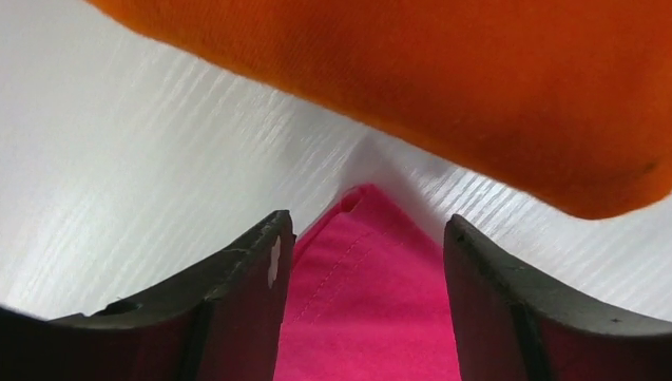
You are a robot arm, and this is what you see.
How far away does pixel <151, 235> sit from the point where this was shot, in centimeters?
19.3 centimeters, roughly.
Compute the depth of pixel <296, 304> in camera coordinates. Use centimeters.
About 19.9 centimeters from the camera.
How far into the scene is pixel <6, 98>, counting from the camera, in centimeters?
It's about 17.3 centimeters away.
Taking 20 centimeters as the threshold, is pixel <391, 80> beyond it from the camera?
No.
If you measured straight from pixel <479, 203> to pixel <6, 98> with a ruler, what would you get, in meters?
Best guess: 0.180 meters.
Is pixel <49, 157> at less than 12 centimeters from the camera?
No.
